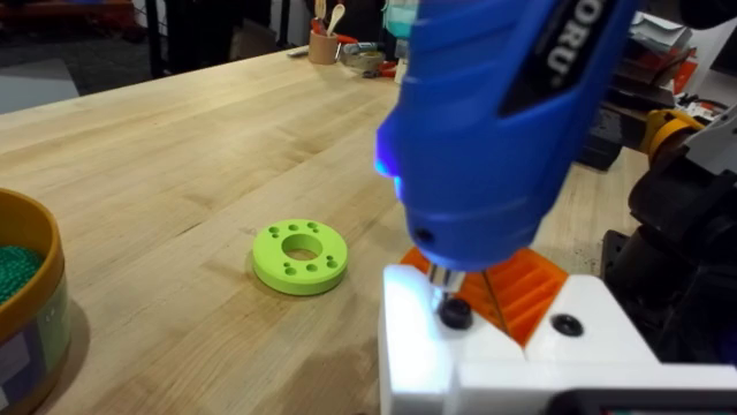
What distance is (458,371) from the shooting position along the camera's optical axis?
78 millimetres

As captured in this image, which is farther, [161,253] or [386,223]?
[386,223]

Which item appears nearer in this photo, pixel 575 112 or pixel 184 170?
pixel 575 112

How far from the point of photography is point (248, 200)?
0.44 m

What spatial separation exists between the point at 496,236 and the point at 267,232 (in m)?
0.31

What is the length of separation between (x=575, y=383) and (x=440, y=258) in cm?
3.6

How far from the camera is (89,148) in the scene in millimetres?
460

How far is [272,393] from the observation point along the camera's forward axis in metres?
0.29

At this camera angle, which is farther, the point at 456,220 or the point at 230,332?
the point at 230,332

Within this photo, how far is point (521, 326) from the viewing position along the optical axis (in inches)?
4.16

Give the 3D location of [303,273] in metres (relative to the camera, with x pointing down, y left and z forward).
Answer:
(0.052, 0.052, 0.351)

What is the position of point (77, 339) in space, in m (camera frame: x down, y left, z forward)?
(0.087, 0.197, 0.287)

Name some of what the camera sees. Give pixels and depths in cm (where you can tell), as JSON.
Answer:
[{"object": "lime-green ring", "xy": [301, 256]}, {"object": "black screw", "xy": [456, 311], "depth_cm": 9.6}]

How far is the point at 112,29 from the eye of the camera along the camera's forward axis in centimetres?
283.5

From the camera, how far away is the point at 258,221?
418mm

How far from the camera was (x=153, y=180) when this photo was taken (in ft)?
1.44

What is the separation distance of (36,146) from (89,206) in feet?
0.40

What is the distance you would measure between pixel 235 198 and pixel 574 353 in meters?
0.40
